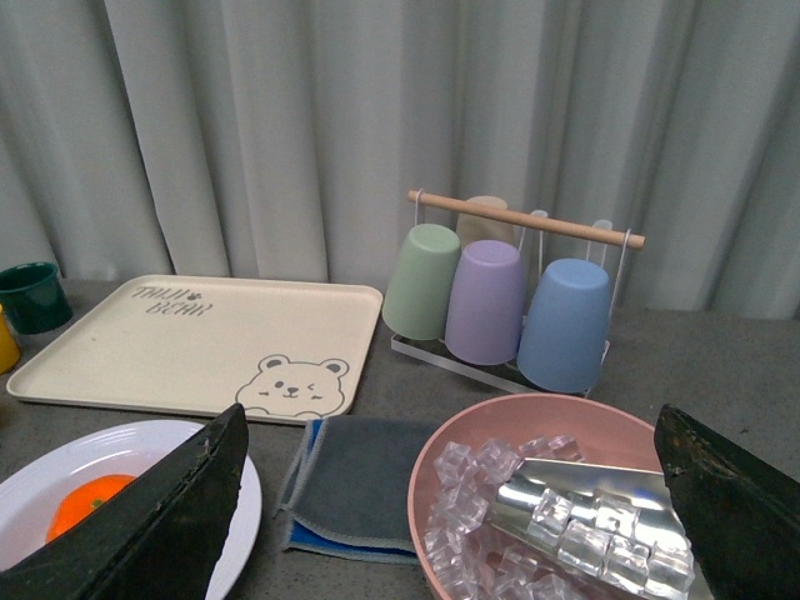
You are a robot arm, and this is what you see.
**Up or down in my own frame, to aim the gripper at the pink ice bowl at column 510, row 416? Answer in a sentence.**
In the tool frame, the vertical direction toward the pink ice bowl at column 510, row 416 is down.

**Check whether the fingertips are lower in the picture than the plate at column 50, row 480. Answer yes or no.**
No.

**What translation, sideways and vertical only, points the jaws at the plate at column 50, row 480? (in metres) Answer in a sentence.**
The move is 0.296 metres left and 0.257 metres down.

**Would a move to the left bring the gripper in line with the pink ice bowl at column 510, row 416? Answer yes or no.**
No

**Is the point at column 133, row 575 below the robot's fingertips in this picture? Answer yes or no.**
Yes.

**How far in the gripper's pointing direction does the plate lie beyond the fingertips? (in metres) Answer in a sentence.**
That'd be 0.202 metres.

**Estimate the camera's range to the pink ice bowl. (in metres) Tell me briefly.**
0.382 metres.

